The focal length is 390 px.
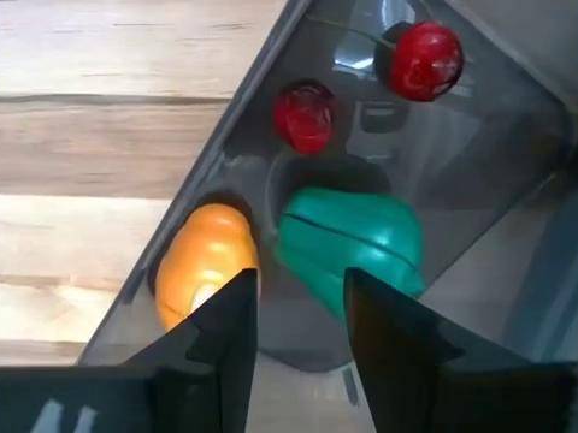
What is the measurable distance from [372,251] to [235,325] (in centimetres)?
7.4

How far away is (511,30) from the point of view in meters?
0.14

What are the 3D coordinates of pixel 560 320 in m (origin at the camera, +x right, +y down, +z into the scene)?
(0.140, 0.054, 0.208)

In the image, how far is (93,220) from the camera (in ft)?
0.56

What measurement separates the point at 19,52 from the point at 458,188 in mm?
182

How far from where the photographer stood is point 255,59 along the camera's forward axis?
14.4 centimetres

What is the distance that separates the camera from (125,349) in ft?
0.69

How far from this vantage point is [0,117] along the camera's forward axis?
0.15 m

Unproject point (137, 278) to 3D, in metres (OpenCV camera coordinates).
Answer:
(-0.074, 0.030, 0.188)

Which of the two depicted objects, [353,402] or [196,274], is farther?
[353,402]

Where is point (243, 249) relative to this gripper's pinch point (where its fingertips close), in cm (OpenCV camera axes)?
(-2.3, -0.5, 4.5)

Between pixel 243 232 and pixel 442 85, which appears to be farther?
pixel 243 232

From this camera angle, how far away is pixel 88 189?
0.541 ft

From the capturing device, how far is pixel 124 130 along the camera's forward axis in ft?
0.51

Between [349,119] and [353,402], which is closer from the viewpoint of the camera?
[349,119]

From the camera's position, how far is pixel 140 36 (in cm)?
13.8

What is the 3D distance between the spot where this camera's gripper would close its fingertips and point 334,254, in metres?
0.03

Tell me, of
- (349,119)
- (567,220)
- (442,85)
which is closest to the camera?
(442,85)

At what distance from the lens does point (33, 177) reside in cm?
16.1

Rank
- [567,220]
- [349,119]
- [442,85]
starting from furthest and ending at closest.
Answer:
[567,220], [349,119], [442,85]

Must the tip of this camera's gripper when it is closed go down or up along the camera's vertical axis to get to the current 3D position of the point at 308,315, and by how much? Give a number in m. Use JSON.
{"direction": "down", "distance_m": 0.033}

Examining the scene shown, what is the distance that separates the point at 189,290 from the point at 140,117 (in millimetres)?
71

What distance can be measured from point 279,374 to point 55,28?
19.8 cm

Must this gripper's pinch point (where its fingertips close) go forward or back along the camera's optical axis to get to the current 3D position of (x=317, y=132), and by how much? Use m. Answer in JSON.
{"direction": "forward", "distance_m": 0.028}

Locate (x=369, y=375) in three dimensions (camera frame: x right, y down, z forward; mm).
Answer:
(18, 35, 87)

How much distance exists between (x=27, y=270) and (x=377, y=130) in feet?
0.57

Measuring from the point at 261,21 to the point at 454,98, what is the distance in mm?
78
